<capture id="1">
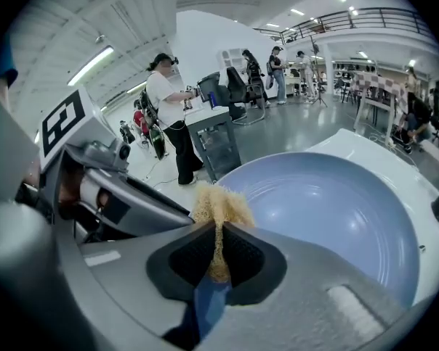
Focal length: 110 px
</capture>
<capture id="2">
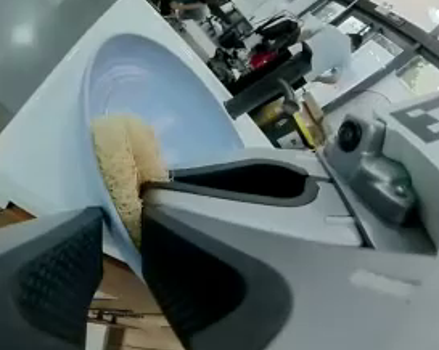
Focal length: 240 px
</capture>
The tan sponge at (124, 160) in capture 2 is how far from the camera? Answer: 9.6 cm
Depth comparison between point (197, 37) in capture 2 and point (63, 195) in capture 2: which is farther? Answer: Point (197, 37) in capture 2
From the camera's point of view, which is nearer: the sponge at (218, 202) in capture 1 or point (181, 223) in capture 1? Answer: Point (181, 223) in capture 1
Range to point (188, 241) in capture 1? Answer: 6.9 cm
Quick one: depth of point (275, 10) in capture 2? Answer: 444.8 cm
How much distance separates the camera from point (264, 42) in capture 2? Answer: 389.2 cm
